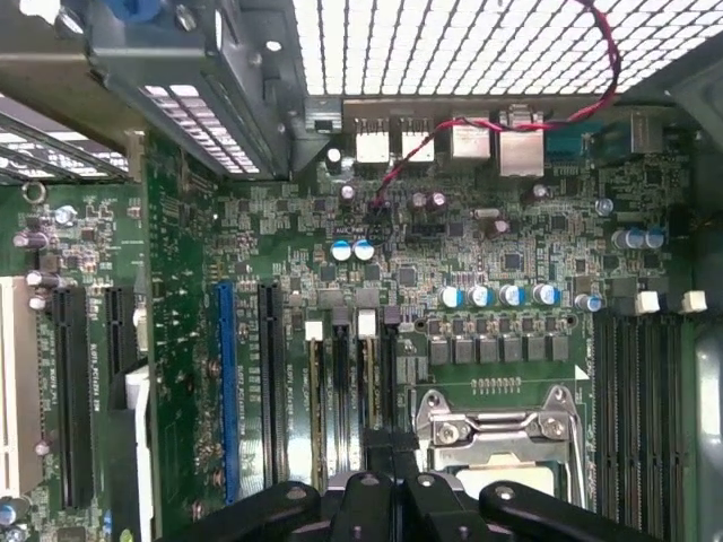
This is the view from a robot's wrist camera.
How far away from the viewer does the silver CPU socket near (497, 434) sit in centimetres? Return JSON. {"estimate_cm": 19.0}
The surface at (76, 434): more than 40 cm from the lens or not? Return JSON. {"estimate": false}
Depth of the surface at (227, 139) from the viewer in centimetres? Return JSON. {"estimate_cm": 13.2}
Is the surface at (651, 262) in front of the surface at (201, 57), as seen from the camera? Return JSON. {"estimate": false}
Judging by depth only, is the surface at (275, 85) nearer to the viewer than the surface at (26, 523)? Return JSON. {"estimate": true}
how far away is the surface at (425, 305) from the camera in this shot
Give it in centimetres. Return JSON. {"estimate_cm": 19.2}
